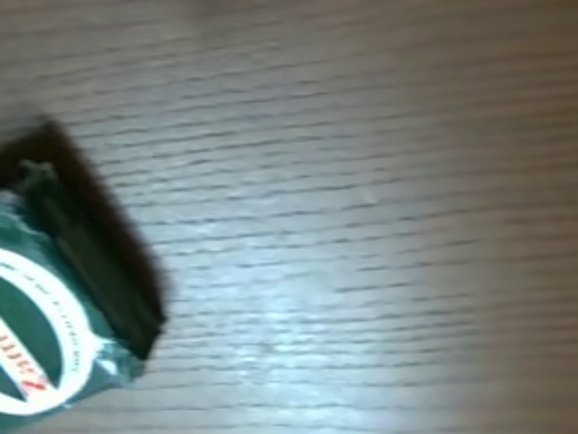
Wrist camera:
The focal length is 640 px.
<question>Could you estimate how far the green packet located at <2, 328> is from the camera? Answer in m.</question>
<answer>0.173 m</answer>
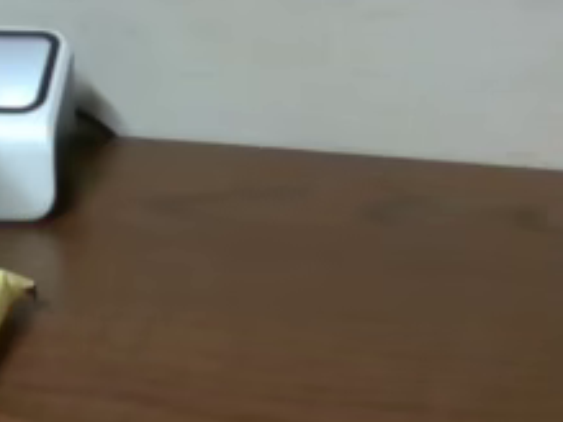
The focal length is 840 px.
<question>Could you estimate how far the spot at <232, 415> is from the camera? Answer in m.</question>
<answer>0.357 m</answer>
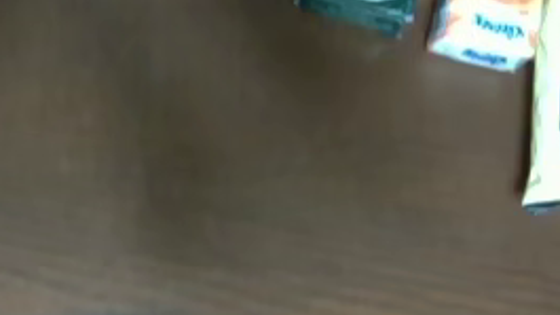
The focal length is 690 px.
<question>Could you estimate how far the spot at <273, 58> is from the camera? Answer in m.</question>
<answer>0.387 m</answer>
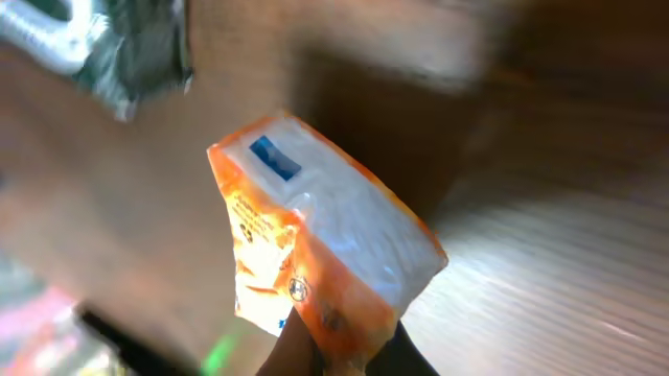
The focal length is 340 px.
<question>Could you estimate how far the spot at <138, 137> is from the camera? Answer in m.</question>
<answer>0.149 m</answer>
